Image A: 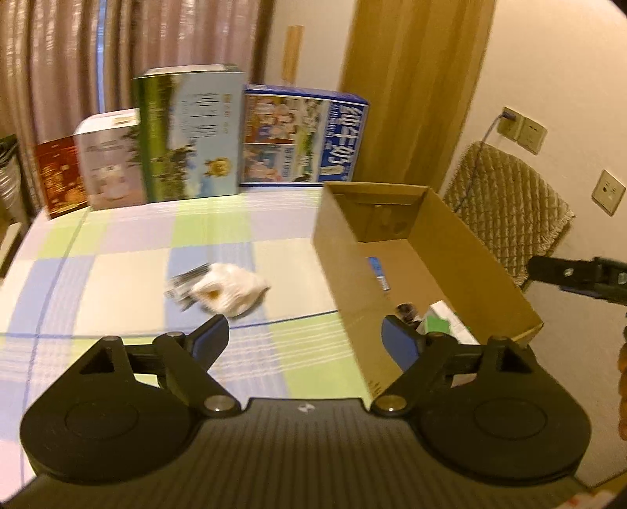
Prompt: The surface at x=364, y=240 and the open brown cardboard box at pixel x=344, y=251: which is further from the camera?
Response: surface at x=364, y=240

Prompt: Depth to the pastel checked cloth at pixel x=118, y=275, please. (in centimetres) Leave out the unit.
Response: 40.7

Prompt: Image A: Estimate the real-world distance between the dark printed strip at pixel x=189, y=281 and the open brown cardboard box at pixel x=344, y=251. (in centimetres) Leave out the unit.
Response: 22.4

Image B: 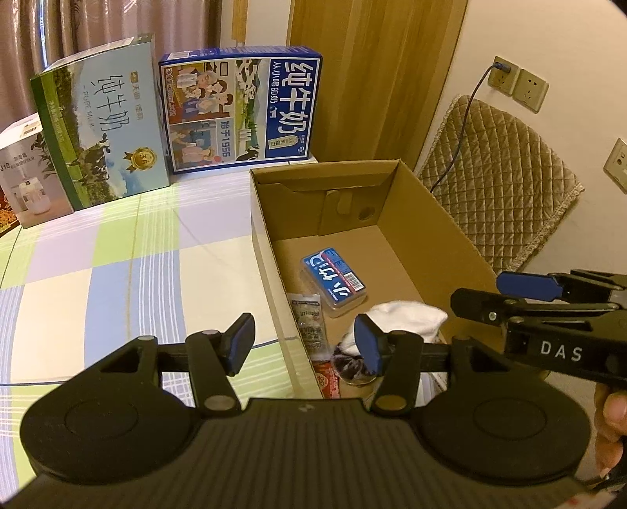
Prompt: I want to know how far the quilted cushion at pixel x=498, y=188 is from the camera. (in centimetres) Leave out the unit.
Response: 60.2

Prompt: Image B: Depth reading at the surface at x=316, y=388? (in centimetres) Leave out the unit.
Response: 18.2

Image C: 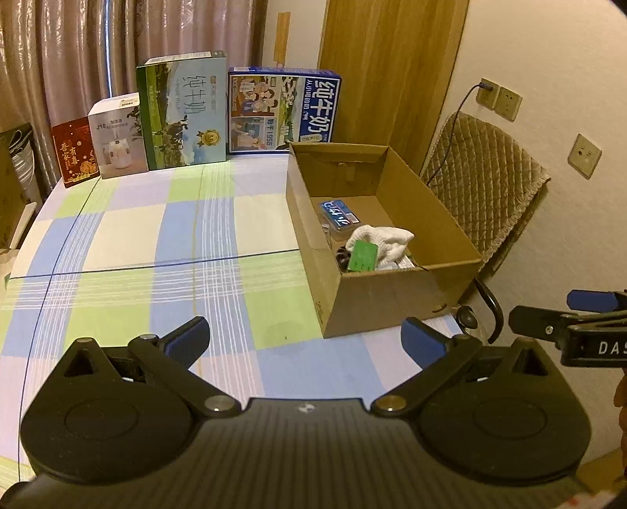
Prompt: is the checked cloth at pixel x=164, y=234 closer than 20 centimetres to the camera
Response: Nope.

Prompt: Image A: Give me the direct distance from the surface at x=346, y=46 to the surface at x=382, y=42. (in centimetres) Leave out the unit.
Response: 10.0

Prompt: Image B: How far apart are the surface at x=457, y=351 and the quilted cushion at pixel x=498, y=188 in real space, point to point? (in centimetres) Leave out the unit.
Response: 69.6

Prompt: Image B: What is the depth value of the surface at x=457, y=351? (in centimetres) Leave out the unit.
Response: 8.3

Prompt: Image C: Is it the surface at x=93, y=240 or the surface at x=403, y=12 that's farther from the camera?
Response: surface at x=403, y=12

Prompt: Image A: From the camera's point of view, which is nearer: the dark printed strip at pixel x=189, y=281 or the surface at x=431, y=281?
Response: dark printed strip at pixel x=189, y=281

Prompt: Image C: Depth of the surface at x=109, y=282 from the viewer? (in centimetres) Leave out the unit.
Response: 40.5

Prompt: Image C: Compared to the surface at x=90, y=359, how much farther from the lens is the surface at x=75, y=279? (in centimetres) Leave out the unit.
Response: 32.4

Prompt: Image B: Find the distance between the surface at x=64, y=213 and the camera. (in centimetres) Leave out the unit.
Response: 40.9

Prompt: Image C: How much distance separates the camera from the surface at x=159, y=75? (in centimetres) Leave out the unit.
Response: 49.0

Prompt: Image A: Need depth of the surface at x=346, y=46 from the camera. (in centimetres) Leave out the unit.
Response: 59.2

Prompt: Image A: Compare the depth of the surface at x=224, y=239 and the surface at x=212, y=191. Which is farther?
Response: surface at x=212, y=191

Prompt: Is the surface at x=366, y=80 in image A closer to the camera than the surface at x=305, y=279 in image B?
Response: Nope.

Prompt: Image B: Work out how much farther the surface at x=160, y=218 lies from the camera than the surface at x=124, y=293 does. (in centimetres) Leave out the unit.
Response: 10.0

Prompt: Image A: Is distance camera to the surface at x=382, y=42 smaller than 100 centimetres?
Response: Yep.

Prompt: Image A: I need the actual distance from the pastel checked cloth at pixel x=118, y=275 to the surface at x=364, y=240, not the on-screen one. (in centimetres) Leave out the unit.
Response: 45.1

